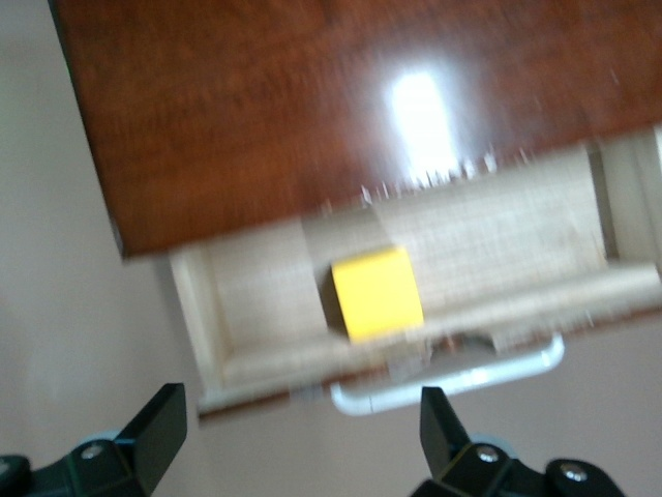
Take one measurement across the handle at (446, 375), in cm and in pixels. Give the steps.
Physical size ≈ 16.6 cm
Edges: (333, 402), (564, 348)
Apparent size = √((564 − 333)² + (402 − 348)²) = 237 px
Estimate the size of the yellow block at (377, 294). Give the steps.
Physical size ≈ 5.1 cm
Edges: (368, 255), (387, 333)
Apparent size = √((387 − 368)² + (333 − 255)²) = 80 px
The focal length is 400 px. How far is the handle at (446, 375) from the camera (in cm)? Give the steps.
Depth = focal length × physical size ÷ apparent size = 400 × 16.6 ÷ 237 = 28.0 cm
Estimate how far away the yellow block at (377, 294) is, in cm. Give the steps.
Depth = focal length × physical size ÷ apparent size = 400 × 5.1 ÷ 80 = 25.5 cm
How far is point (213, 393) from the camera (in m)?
0.24
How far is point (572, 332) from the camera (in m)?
0.24
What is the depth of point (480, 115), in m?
0.21
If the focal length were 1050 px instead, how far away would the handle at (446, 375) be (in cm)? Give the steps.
Depth = focal length × physical size ÷ apparent size = 1050 × 16.6 ÷ 237 = 73.5 cm
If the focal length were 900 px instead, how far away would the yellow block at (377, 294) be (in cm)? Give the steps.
Depth = focal length × physical size ÷ apparent size = 900 × 5.1 ÷ 80 = 57.4 cm
